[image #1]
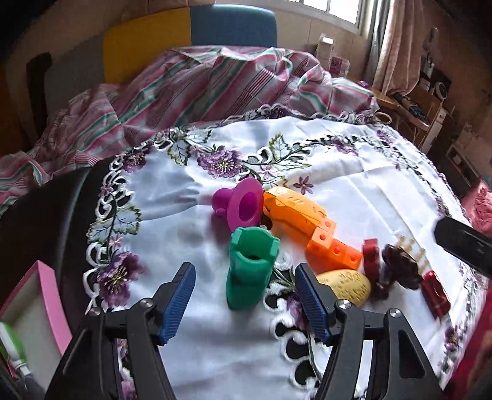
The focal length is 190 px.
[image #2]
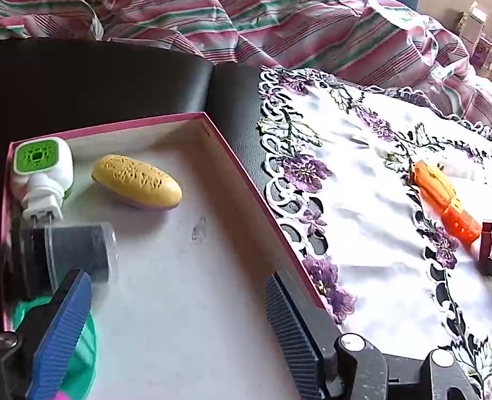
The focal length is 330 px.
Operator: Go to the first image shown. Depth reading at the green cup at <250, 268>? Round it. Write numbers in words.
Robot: thirteen centimetres
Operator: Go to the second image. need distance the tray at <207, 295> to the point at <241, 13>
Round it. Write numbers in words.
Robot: sixty-five centimetres
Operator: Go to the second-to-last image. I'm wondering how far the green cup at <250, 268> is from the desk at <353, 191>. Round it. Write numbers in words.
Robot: twenty-one centimetres
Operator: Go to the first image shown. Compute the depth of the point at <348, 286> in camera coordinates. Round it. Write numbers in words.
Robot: fourteen centimetres
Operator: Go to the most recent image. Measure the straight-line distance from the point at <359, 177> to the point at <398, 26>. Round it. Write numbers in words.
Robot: forty-five centimetres
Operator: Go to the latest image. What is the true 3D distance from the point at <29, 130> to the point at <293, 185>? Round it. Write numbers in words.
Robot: twenty-nine centimetres
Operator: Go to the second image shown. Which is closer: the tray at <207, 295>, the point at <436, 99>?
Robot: the tray at <207, 295>
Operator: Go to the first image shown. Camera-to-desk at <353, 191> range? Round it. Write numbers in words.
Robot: twenty-five centimetres
